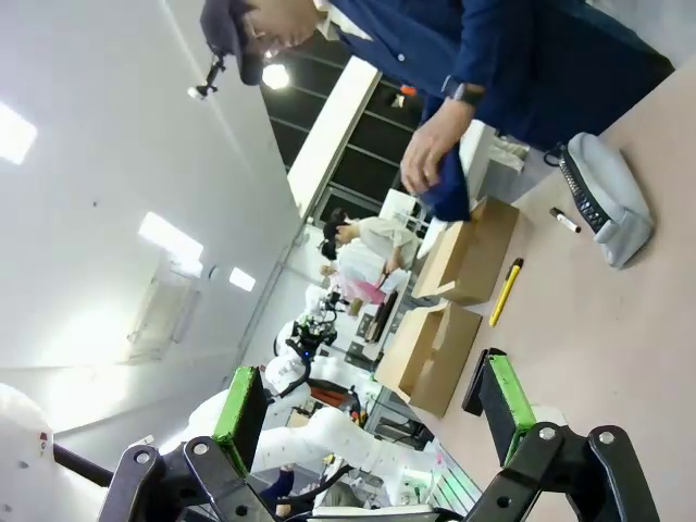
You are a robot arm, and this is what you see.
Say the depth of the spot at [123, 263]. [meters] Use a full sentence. Along the camera's viewing axis, the spot at [123, 263] is 2.5 metres out.
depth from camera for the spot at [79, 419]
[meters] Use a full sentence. The estimated depth of the spot at [79, 419] from the camera is 2.4 metres.
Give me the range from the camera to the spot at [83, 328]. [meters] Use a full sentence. In this image, the depth of the spot at [83, 328] is roughly 2.2 metres.
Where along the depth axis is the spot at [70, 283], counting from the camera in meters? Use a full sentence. Measured from the camera, the spot at [70, 283] is 2.0 metres away.
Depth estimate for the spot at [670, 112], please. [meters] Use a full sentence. The range from the camera to the spot at [670, 112] is 0.3 metres.
